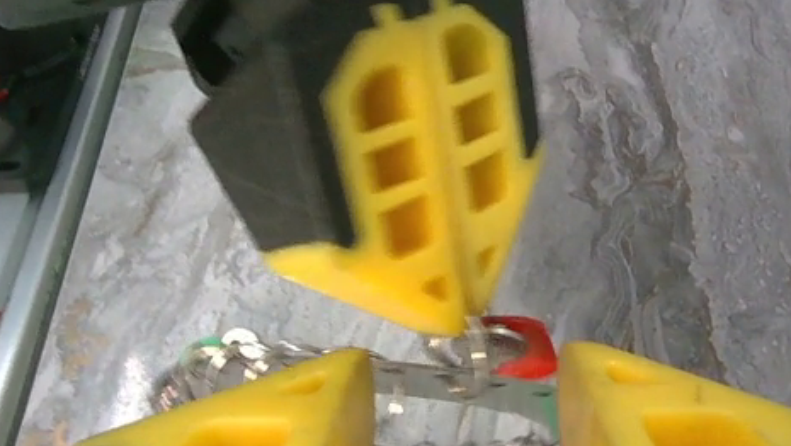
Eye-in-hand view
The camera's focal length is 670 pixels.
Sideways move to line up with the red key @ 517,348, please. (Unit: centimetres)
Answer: Right 1.1 cm.
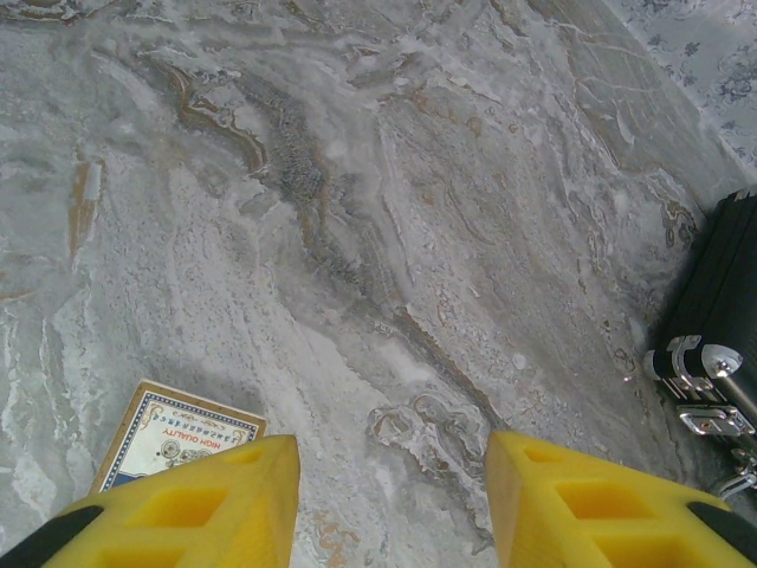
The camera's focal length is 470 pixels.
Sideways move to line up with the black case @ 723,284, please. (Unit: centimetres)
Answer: Right 23.7 cm.
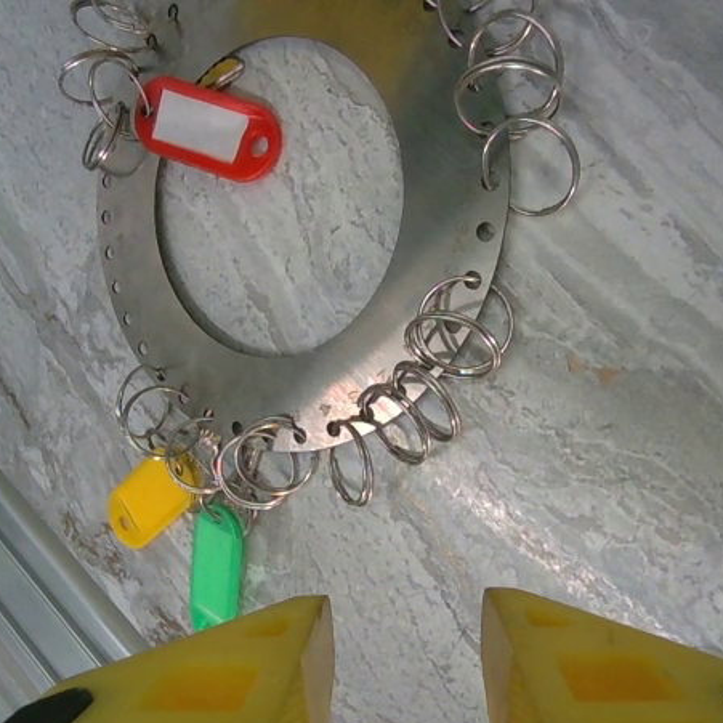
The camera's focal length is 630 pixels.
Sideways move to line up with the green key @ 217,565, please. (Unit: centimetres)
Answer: Left 5.8 cm.
